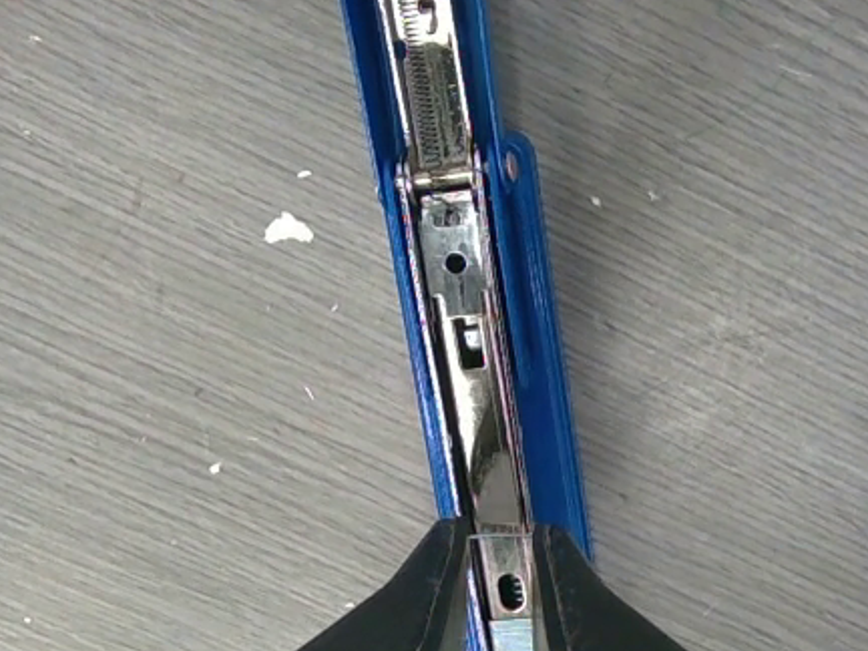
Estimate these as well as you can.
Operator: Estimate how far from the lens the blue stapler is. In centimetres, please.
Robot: 14.2
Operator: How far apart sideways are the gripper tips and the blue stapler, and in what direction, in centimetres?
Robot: left: 0.8
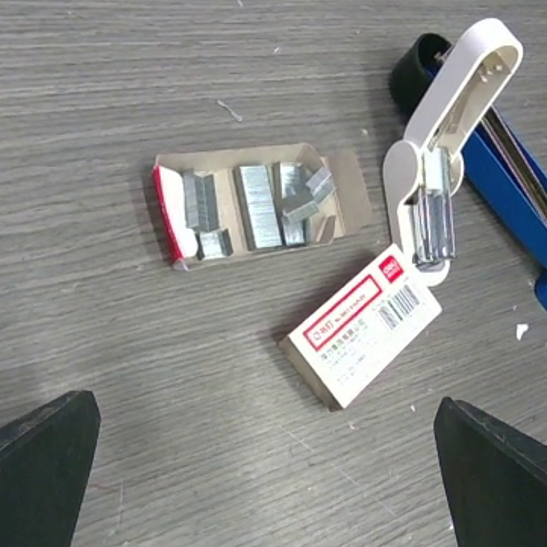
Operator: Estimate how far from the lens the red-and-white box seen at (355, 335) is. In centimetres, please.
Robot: 24.5
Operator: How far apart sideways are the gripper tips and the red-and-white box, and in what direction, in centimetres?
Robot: right: 3.6
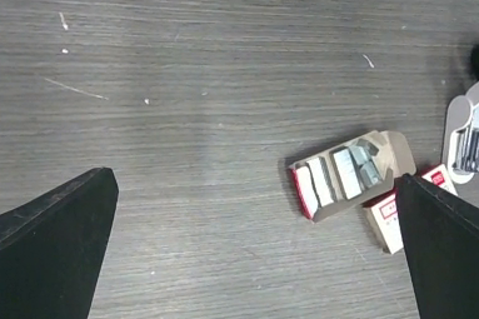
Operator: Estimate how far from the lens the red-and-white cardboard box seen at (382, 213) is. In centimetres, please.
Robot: 34.4
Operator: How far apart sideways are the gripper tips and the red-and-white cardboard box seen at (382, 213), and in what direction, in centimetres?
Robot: right: 8.6
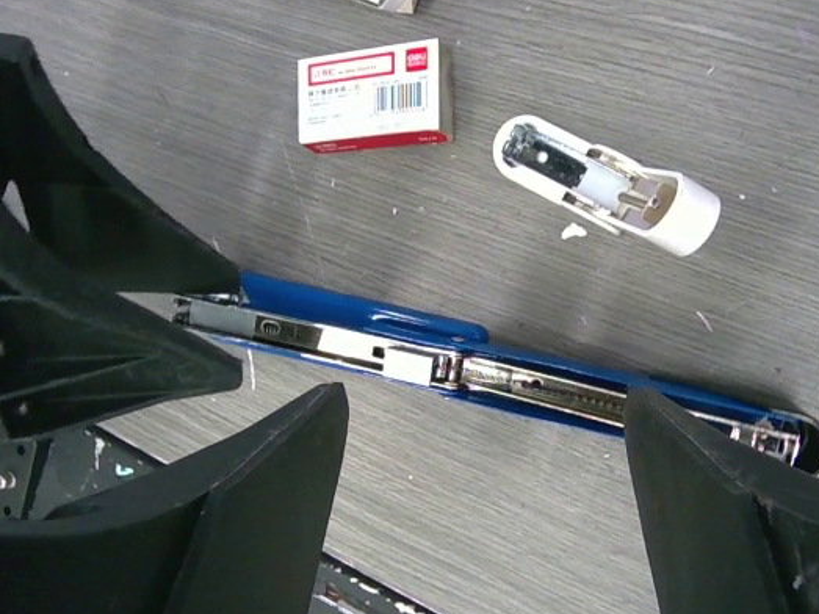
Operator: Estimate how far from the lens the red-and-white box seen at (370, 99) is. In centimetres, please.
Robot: 26.3
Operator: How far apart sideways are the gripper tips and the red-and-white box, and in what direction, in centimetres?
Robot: left: 5.0
